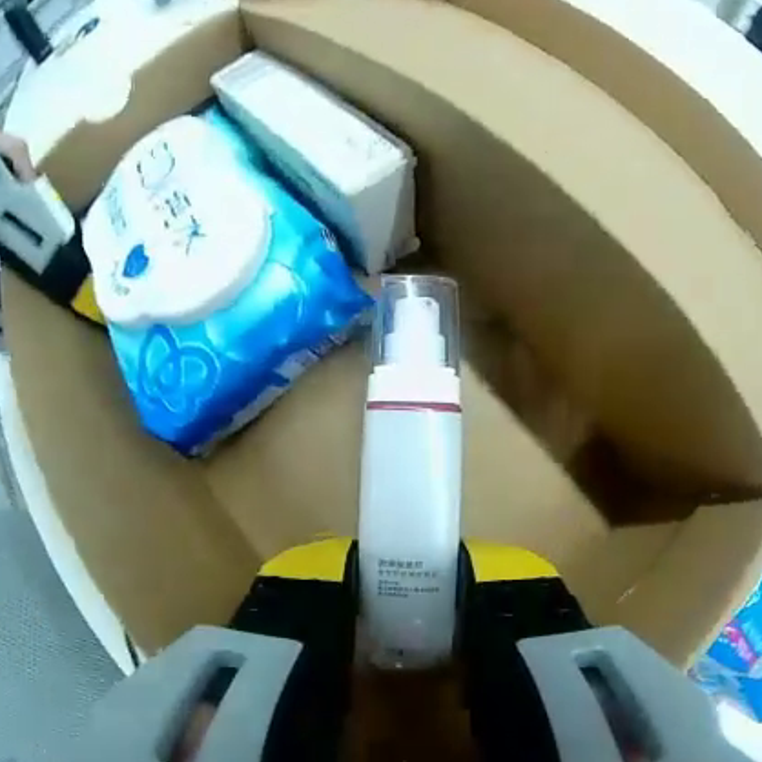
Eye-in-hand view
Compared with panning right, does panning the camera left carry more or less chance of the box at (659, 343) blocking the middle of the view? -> Less.
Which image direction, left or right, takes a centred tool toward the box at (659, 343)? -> Right.
